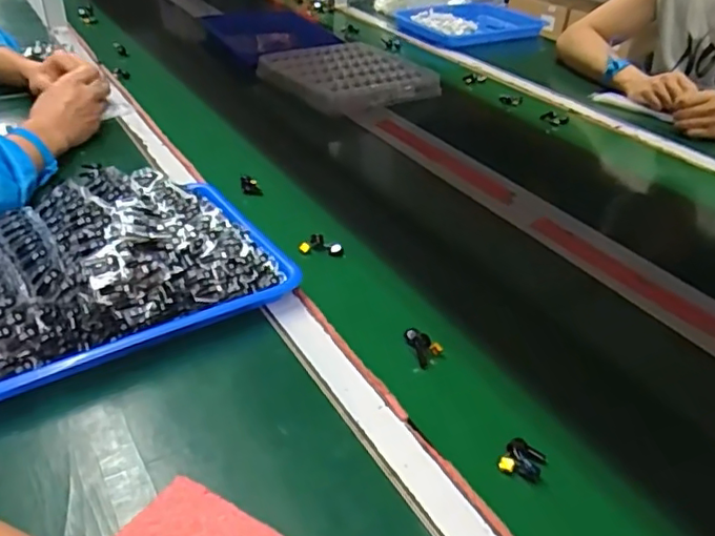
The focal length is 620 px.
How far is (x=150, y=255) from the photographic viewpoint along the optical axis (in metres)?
0.54

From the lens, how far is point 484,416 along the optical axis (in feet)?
1.73

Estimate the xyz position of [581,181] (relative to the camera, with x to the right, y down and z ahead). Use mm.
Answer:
(498, -193, 1391)

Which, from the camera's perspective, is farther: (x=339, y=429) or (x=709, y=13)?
(x=709, y=13)

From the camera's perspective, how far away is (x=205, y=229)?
584 millimetres

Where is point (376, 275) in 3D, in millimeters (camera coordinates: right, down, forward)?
(20, 8, 650)

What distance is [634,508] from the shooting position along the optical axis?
1.567 ft

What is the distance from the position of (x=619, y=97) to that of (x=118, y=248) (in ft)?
3.06

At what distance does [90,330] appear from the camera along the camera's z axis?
52.4 centimetres

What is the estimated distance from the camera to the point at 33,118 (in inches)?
32.34

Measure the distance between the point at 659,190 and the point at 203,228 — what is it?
985 millimetres

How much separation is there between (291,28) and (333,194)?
17.76 inches

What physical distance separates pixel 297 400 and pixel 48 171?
0.50 meters

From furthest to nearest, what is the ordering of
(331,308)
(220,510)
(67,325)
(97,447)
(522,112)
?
(522,112) > (331,308) > (67,325) > (97,447) > (220,510)

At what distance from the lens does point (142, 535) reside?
1.294 ft

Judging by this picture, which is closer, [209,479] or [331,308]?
[209,479]

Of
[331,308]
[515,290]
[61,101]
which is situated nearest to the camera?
[331,308]

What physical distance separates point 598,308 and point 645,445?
0.63 m

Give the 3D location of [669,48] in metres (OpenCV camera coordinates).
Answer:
(0.611, -0.430, 1.235)

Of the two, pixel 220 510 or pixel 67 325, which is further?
pixel 67 325

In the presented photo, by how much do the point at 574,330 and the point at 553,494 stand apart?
1034mm

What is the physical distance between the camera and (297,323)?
59.3 cm

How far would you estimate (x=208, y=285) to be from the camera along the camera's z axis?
0.57 meters
